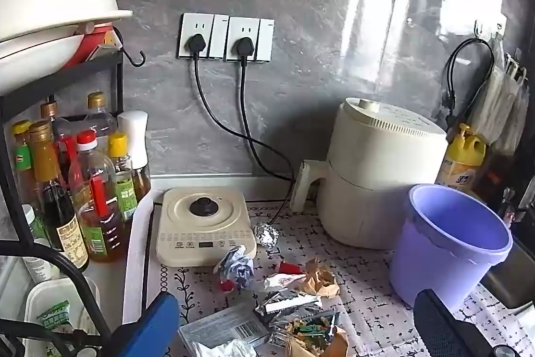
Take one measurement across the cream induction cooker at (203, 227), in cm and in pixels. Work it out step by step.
Real span ~ 17.3 cm
Edge pixels: (157, 227), (252, 227)
Span in pixels = 252 - 157 = 95 px
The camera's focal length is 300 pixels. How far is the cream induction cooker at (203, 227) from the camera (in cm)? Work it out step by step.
Depth = focal length * real span / span in pixels = 300 * 17.3 / 95 = 54.6 cm
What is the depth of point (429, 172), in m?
0.497
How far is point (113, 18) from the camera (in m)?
0.185
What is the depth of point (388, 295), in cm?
48.2
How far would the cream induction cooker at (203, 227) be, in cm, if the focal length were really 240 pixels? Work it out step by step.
Depth = focal length * real span / span in pixels = 240 * 17.3 / 95 = 43.7 cm
